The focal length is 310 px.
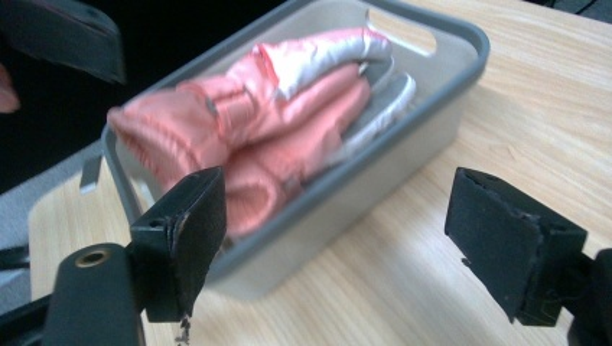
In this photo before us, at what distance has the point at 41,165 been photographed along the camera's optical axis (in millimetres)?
1204

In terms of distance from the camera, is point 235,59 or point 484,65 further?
point 235,59

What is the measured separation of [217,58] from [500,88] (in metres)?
0.268

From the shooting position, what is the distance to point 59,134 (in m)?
1.172

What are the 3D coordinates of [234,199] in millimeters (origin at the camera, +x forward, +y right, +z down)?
(194, -44, 17)

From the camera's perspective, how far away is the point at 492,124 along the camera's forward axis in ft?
0.902

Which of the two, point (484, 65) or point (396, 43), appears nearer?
point (484, 65)

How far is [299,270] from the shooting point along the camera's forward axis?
0.244 metres

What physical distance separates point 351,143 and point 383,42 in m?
0.076

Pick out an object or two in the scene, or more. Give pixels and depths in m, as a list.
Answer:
- grey rectangular plastic bin (404, 137): 0.198 m

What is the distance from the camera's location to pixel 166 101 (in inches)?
6.89

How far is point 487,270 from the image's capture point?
81 mm

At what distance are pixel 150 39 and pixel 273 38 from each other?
964 millimetres

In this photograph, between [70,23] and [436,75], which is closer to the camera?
[70,23]

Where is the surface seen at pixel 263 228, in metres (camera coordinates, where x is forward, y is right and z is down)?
(0.170, -0.023, 0.030)

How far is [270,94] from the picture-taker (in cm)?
19.9

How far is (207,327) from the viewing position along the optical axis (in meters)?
0.236

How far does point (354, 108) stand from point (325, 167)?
0.048 meters
